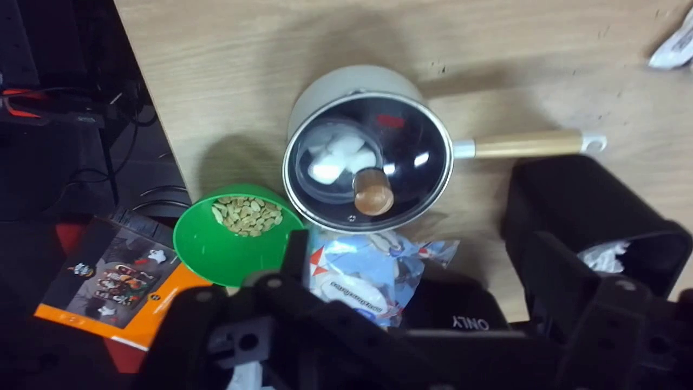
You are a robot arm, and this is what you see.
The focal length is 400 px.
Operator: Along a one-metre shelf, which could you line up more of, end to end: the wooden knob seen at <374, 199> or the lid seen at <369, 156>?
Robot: The wooden knob.
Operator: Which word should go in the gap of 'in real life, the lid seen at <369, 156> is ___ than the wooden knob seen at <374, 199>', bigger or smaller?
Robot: Bigger.
